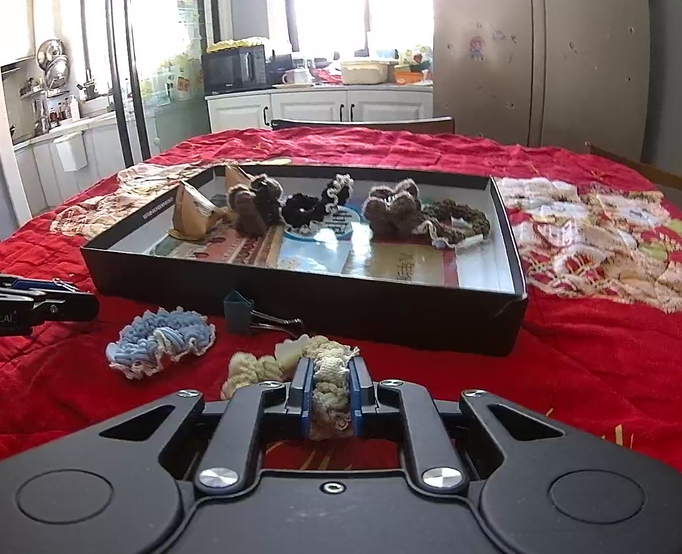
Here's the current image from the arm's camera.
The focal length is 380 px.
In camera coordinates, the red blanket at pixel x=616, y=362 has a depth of 183 mm.
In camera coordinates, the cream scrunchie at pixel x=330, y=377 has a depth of 130 mm.
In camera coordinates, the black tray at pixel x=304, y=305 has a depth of 217 mm.
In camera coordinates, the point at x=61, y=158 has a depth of 2353 mm.
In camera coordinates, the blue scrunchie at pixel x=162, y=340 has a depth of 184 mm.
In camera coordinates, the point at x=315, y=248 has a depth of 308 mm.
